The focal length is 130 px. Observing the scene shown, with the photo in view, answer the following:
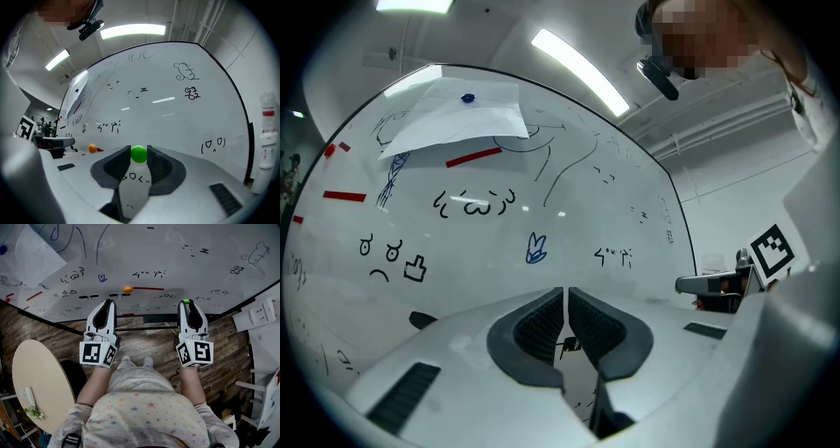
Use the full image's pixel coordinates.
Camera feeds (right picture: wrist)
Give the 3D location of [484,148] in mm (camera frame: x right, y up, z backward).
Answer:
(-113, 111, -162)

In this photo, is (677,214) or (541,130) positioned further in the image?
(677,214)

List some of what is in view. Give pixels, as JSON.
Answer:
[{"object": "paper sheet", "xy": [454, 118]}, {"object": "blue magnet", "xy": [467, 98]}]

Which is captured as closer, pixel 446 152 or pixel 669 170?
pixel 446 152

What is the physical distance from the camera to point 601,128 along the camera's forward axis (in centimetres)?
36.6

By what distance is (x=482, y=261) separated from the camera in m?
0.122

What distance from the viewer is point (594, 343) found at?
7.0cm

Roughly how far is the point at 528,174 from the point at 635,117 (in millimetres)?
2644

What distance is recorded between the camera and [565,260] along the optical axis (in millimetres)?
164

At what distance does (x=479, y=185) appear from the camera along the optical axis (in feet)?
0.475

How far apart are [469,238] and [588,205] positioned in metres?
0.175

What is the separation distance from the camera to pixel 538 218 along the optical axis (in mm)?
167

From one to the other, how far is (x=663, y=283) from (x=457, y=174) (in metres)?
0.441

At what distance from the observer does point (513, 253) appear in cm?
13.9

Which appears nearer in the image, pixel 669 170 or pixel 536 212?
pixel 536 212

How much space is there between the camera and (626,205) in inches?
10.59

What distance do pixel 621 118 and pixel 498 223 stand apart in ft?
6.684

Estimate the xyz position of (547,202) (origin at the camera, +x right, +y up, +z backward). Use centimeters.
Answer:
(-1.8, 3.0, -18.2)
